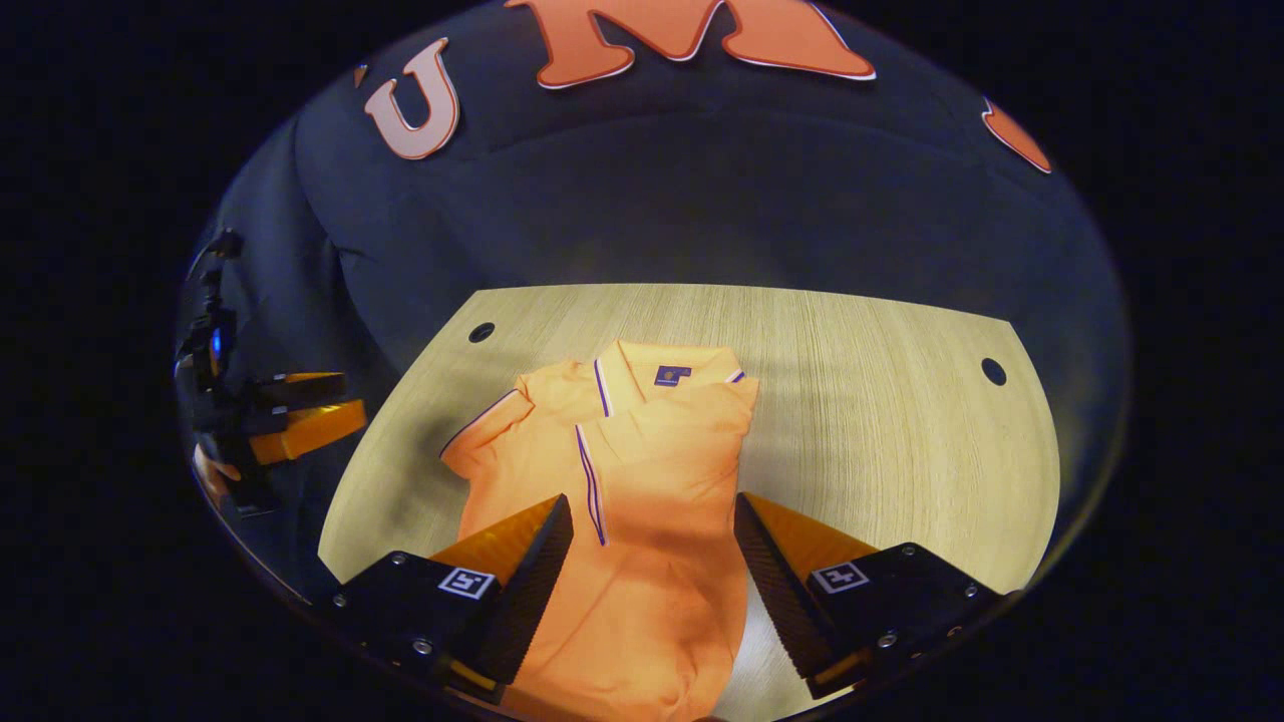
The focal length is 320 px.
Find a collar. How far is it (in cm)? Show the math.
Position in the image: (639, 369)
Endpoints: (597, 382), (726, 347)
Apparent span = √((726 − 597)² + (382 − 347)²) = 134 px
True span ≈ 15.9 cm
Depth = focal length × true span ÷ apparent span = 320 × 15.9 ÷ 134 = 38.0 cm
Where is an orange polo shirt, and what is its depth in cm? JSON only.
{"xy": [613, 432], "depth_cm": 31.8}
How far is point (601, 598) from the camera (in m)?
0.198
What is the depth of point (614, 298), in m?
0.503
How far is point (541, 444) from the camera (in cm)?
32.8
